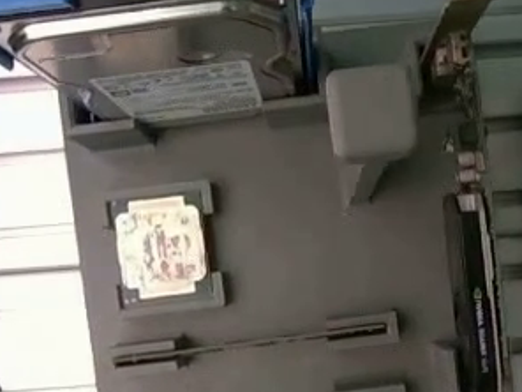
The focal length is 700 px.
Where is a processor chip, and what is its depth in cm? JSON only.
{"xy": [161, 253], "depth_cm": 34.9}
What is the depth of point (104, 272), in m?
0.361
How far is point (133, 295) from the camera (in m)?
0.352
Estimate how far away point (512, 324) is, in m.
0.374
